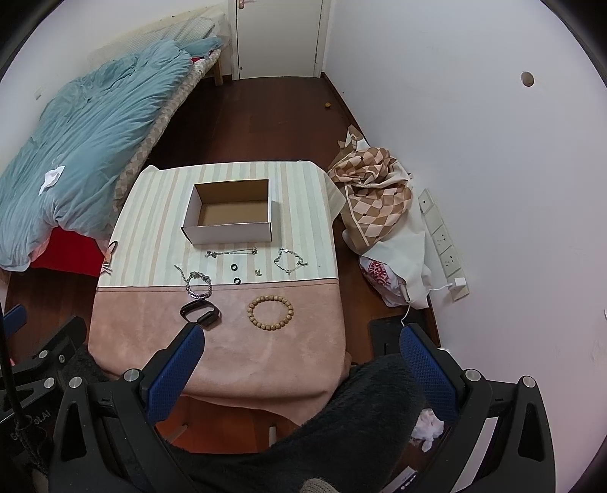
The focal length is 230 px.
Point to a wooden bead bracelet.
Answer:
(270,308)

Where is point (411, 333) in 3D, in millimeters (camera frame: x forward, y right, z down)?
(97, 51, 35)

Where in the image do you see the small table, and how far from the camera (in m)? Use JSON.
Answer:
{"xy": [152, 228], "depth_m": 0.490}

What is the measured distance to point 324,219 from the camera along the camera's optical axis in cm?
53.1

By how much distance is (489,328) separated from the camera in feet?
1.70

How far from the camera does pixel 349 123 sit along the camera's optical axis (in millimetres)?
1504

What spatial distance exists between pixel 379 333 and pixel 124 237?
0.90 metres

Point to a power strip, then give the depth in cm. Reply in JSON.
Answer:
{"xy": [444, 243], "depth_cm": 73.6}

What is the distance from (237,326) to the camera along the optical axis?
408 mm

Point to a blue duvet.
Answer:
(84, 133)

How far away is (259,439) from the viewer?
0.64m

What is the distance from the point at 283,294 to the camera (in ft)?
1.46

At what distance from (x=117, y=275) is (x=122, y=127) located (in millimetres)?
533

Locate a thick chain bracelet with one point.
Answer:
(198, 285)

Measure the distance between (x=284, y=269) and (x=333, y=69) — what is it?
2121mm

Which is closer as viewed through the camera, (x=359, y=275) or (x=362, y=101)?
(x=359, y=275)

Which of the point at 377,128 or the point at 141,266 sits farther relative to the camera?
the point at 377,128

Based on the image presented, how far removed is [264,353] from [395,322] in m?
0.64

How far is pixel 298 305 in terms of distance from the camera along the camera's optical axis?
0.44 m

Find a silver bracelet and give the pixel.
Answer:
[290, 261]

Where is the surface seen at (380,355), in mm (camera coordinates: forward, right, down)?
(789, 294, 364)

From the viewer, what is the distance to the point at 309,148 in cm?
133.1

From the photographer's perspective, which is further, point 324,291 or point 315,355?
point 324,291
